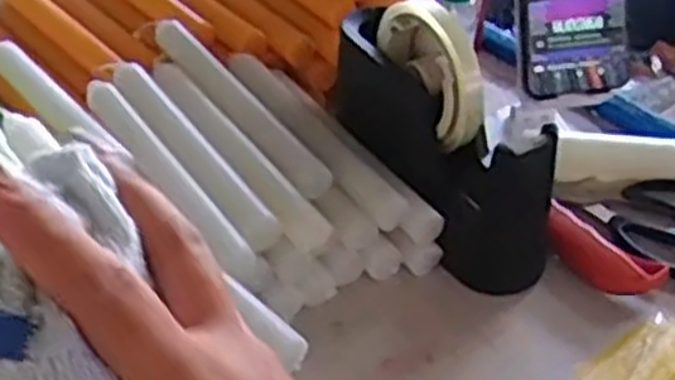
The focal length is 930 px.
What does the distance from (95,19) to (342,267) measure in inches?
12.71

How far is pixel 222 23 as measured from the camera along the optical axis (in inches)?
27.39

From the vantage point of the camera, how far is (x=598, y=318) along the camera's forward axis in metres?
0.535

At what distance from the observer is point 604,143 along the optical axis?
641mm

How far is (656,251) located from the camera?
57.0 centimetres

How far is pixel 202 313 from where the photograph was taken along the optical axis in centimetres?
26.8

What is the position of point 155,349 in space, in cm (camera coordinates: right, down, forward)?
(-4.7, 4.2, 24.5)

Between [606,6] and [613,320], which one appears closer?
[613,320]

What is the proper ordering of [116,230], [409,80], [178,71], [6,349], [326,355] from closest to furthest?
[6,349] < [116,230] < [326,355] < [409,80] < [178,71]

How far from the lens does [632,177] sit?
2.088 ft

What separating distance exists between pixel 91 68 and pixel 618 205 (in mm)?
386

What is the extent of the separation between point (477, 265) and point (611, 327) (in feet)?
0.286

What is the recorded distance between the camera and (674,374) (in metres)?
0.511

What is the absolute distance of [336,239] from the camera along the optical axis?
0.549 metres

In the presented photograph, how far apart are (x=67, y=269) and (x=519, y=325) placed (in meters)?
0.346

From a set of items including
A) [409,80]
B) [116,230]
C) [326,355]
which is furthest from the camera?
[409,80]

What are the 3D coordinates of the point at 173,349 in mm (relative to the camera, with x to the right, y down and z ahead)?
(-43, 42, 248)

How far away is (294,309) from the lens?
21.09 inches

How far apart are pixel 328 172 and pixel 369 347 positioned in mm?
111

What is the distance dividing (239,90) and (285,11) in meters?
0.115

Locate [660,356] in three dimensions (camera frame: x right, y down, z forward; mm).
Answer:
(184, 95, 513)

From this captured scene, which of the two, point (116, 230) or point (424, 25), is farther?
point (424, 25)

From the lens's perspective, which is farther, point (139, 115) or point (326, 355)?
point (139, 115)
